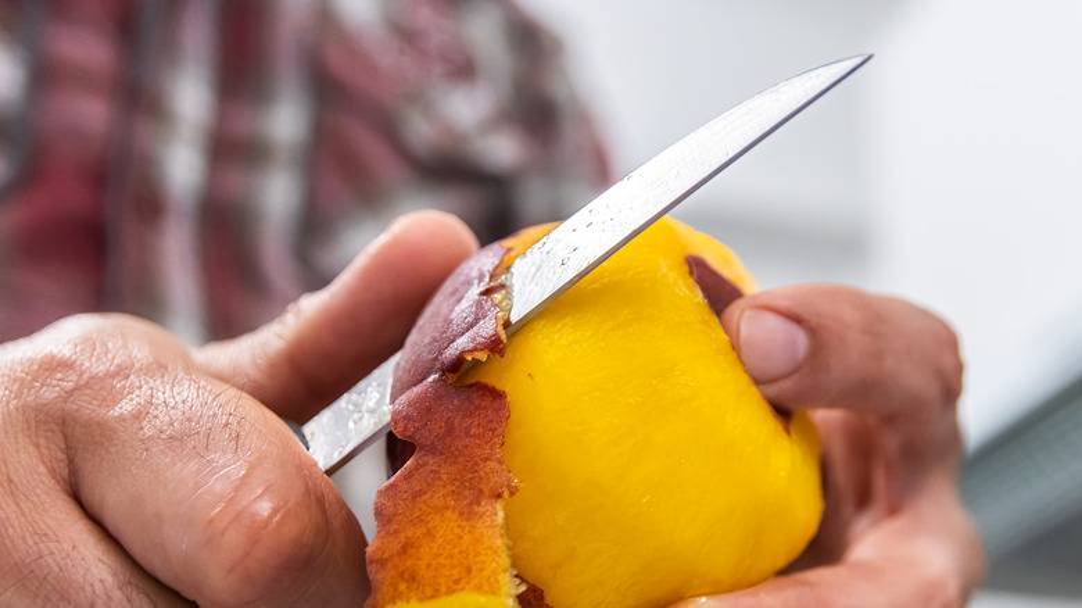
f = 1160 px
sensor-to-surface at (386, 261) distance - 234 millimeters
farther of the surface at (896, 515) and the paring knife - The surface at (896, 515)
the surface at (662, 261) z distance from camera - 192 millimeters
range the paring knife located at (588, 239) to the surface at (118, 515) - 85 millimeters
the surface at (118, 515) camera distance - 180 millimeters
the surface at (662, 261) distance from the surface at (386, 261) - 67 millimeters
